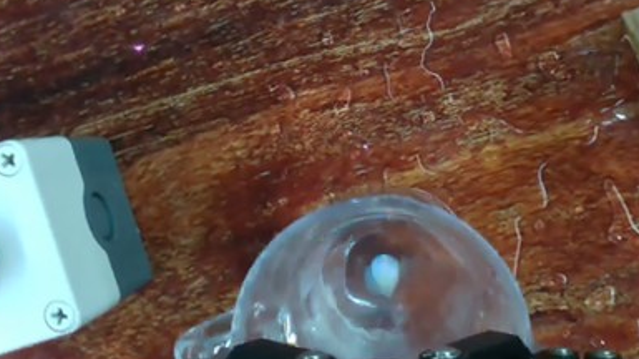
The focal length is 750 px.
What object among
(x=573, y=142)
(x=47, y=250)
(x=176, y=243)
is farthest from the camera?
(x=176, y=243)

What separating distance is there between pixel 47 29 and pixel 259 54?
0.334ft

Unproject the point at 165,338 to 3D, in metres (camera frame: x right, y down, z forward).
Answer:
(-0.074, 0.076, 0.374)

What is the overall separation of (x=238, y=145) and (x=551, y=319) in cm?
17.1

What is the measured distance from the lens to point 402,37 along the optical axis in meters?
0.349

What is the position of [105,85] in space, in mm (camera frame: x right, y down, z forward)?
(-102, -45, 367)

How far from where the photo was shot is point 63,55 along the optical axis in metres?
0.368

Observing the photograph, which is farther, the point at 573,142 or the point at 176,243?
the point at 176,243

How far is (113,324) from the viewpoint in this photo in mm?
376

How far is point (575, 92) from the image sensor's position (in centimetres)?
34.2

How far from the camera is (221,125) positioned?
363 millimetres

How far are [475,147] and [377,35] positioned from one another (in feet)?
0.230

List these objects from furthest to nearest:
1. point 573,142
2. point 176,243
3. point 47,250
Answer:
point 176,243 > point 573,142 > point 47,250

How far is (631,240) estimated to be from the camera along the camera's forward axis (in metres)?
0.345

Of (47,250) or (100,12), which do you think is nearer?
(47,250)

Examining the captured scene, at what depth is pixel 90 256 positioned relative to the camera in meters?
0.309

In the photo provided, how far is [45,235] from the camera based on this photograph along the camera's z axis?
0.939ft

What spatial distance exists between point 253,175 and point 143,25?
8.8 centimetres

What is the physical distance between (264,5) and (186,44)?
0.041 m

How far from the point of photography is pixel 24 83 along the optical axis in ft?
1.218

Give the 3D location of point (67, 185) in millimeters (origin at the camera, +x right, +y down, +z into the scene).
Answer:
(-100, 2, 308)

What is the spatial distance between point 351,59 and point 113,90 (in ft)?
0.375

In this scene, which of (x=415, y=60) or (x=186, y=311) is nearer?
(x=415, y=60)
